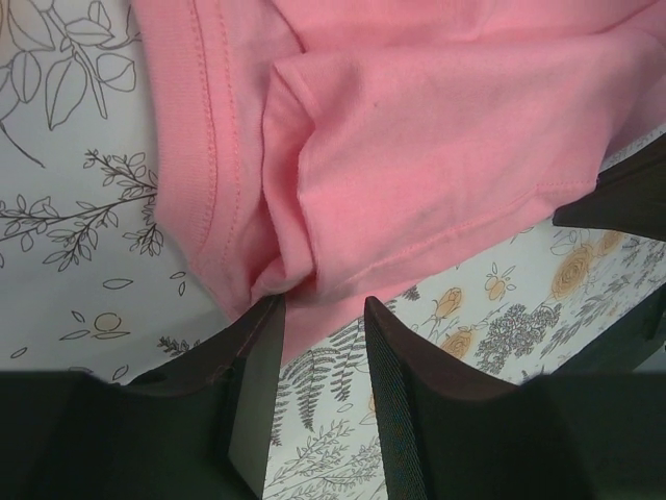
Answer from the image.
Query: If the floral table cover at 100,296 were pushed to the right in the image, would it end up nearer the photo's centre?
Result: yes
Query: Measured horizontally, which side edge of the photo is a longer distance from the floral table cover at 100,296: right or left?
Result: right
